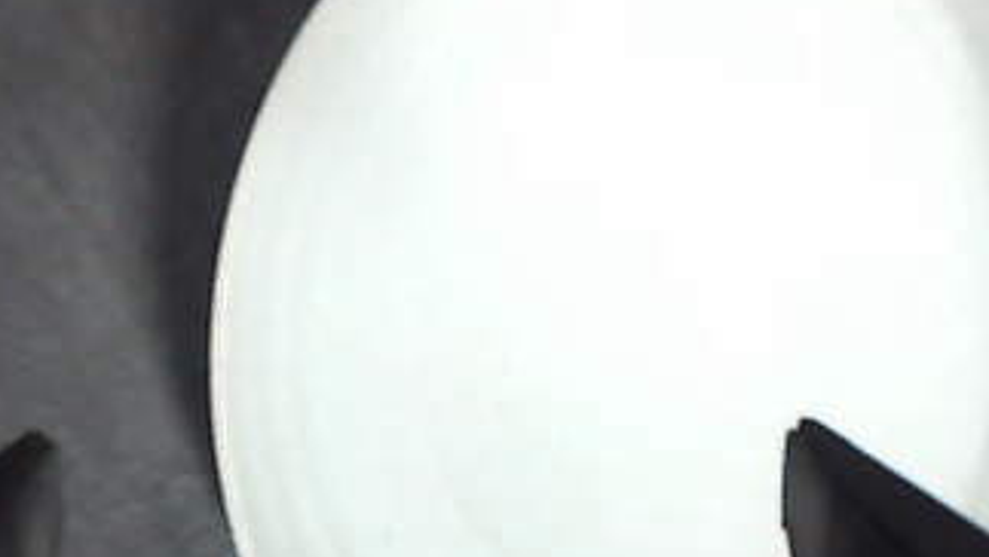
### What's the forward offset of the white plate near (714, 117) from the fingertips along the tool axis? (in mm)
161

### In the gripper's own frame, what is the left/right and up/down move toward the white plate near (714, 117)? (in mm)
right: 58, then down: 25

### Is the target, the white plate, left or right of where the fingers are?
right

